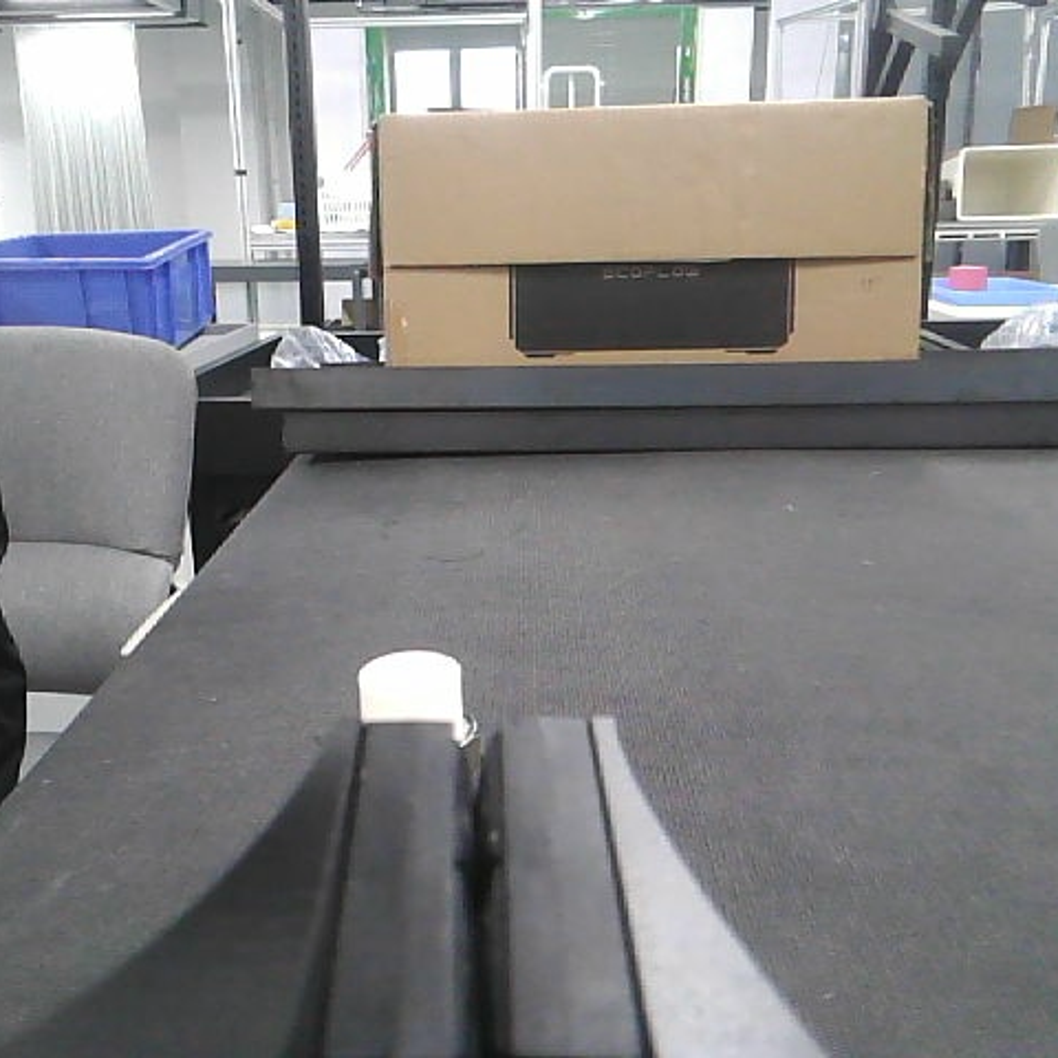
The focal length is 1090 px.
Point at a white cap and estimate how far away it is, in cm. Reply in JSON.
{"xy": [417, 691], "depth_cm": 33.0}
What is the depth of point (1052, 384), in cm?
91.9
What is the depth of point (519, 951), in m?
0.076
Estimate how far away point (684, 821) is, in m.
0.417
